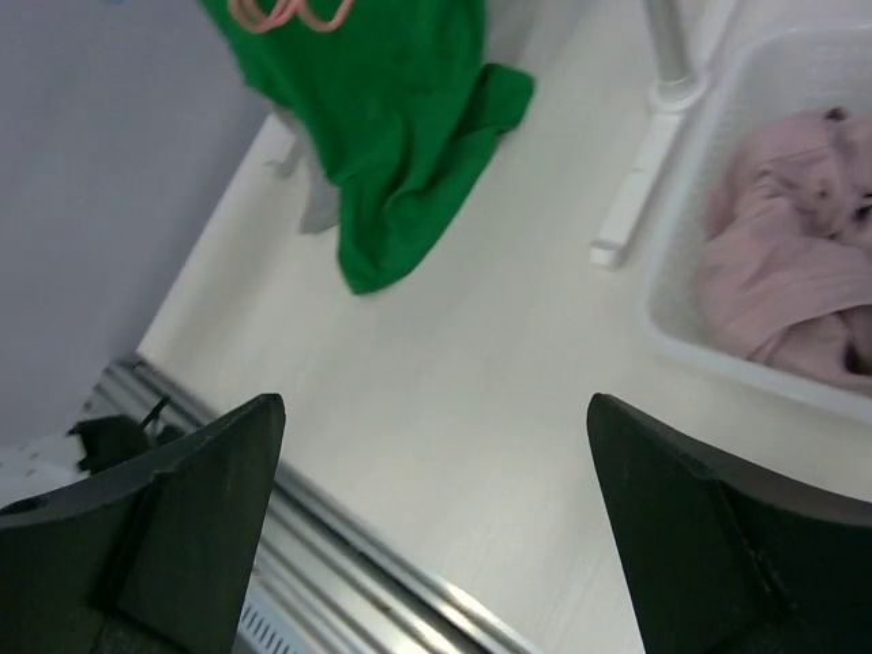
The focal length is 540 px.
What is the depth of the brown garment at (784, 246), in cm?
33.3
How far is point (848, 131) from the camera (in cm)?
31.4
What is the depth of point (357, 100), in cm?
58.8
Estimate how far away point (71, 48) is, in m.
0.659
